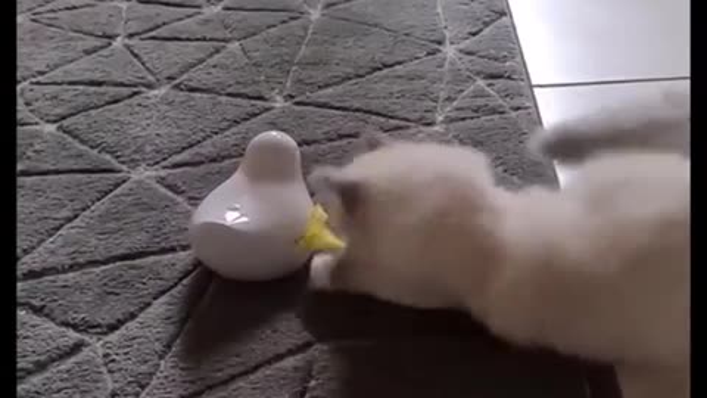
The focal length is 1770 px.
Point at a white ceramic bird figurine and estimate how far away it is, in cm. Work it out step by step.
Pixel: (261, 215)
Opposite edges: (227, 277), (298, 148)
Span in pixels = √((298 − 227)² + (277 − 148)²) = 147 px
Physical span ≈ 9.0 cm
Depth = focal length × physical span ÷ span in pixels = 1770 × 9.0 ÷ 147 = 108.4 cm
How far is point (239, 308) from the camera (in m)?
1.08
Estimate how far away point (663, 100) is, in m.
1.09
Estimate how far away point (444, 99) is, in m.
1.25
